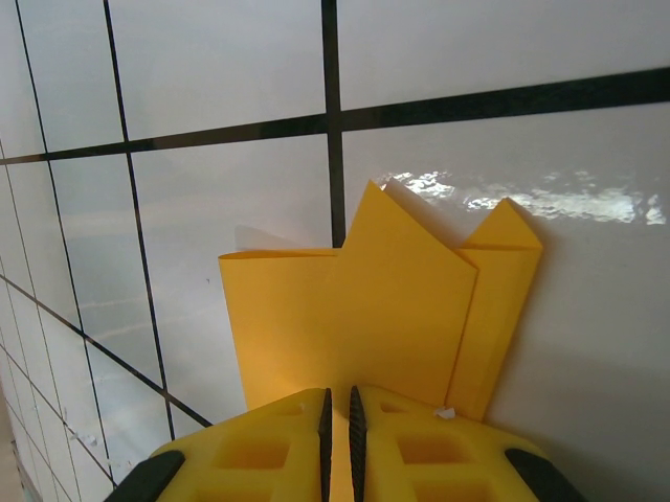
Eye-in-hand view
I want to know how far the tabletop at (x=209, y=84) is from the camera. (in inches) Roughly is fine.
about 4 inches
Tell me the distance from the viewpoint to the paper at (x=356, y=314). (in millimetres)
about 85 millimetres
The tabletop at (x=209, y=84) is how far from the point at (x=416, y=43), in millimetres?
about 61 millimetres
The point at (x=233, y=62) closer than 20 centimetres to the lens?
yes
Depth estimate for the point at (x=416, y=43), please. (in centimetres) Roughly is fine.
about 7 centimetres
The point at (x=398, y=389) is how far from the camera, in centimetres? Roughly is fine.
about 8 centimetres
